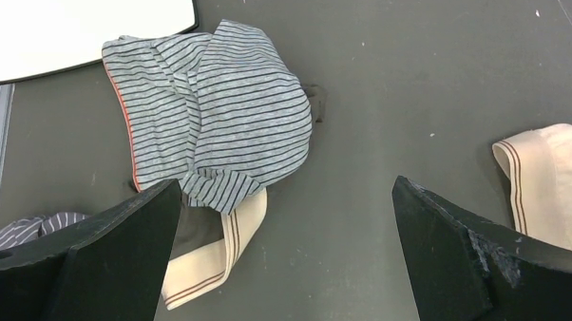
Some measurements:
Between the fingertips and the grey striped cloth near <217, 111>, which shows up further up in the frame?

the grey striped cloth near <217, 111>

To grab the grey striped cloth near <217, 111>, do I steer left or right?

left

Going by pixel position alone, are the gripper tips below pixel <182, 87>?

yes

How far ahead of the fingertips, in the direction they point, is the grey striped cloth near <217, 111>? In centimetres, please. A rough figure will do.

13

